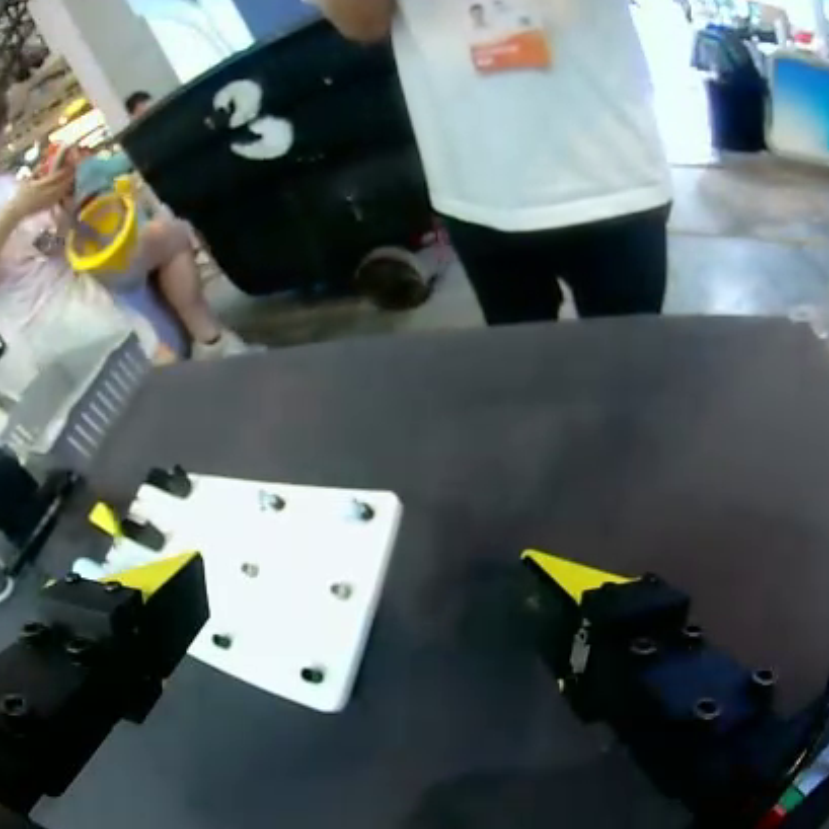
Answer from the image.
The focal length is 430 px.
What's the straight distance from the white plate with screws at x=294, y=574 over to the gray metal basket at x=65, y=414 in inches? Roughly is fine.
17 inches
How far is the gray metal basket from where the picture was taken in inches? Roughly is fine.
18 inches
